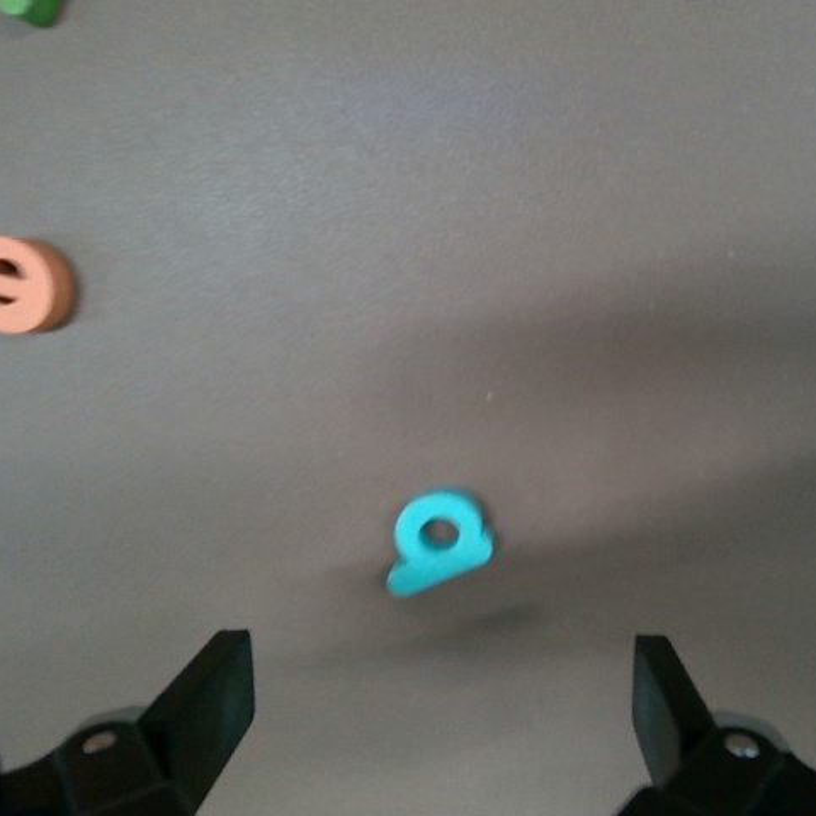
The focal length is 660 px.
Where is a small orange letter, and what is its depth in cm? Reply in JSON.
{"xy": [16, 284], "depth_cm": 17.5}
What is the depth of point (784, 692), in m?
0.196
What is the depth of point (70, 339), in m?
0.185
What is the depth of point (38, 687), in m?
0.210
